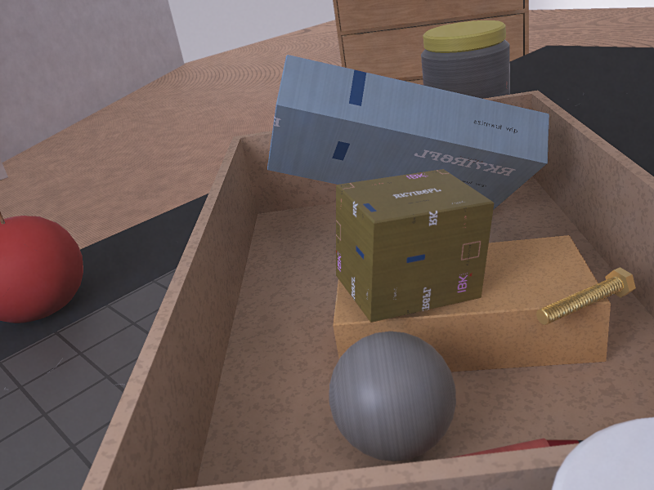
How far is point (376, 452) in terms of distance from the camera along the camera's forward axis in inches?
9.94

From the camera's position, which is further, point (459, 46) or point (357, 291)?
point (459, 46)

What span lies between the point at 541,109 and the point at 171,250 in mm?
326

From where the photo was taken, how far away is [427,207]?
0.279 metres

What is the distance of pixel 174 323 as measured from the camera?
0.279 m

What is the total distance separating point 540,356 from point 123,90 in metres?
4.369

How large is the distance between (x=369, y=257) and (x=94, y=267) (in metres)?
0.315

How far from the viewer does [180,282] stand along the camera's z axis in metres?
0.302

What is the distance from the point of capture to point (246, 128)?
119.16 inches

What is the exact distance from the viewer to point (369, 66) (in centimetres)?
199.5

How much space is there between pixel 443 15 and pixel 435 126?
5.402 ft

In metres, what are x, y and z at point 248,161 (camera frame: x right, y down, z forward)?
(-0.068, -0.073, 0.520)

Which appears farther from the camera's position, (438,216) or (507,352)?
(507,352)

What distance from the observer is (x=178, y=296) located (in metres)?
0.291

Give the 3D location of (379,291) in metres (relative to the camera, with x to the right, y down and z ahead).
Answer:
(0.025, 0.022, 0.284)

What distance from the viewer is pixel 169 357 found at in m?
0.267

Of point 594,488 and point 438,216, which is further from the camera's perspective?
point 438,216
